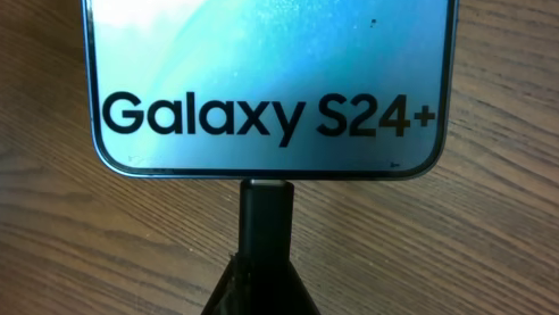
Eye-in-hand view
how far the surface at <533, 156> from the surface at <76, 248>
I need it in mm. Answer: around 291 mm
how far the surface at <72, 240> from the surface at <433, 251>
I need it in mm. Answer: around 237 mm
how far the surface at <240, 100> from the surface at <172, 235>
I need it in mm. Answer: around 189 mm
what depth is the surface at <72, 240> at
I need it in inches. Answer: around 10 in
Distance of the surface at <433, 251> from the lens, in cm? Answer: around 21 cm
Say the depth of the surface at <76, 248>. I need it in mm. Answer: around 258 mm
